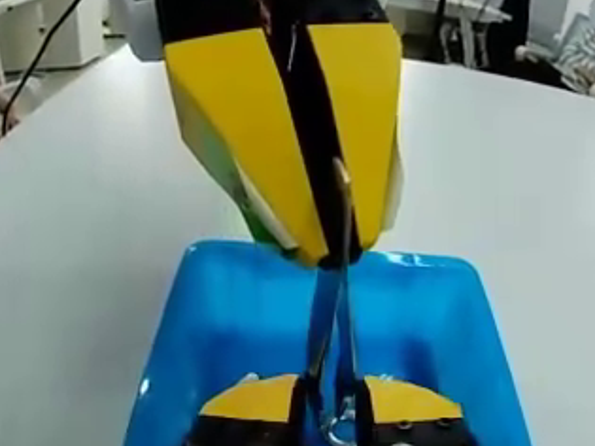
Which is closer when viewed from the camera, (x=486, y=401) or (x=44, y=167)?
(x=486, y=401)

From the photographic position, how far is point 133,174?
0.963 ft

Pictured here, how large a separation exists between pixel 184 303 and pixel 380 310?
0.088 m

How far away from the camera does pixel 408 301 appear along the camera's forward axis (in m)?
0.174

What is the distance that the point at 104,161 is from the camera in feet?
1.010

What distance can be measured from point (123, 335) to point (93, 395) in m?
0.037

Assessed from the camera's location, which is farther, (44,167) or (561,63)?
(561,63)

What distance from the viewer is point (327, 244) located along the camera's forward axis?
0.070 metres

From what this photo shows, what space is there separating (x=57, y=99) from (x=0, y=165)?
0.156 m

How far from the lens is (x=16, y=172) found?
0.945 feet

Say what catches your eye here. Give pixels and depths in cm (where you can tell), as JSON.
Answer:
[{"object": "blue container", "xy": [201, 303], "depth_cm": 16.3}, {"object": "tweezers", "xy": [329, 335]}]

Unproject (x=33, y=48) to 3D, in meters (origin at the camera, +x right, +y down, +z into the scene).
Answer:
(-2.362, -1.463, 2.697)

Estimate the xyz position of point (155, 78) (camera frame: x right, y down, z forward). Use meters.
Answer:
(-0.186, -0.183, 0.470)

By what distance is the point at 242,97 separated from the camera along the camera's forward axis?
70 mm

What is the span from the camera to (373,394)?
9.8cm

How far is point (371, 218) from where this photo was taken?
7.1cm

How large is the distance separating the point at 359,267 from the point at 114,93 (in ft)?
1.304

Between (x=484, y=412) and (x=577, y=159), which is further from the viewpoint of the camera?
(x=577, y=159)
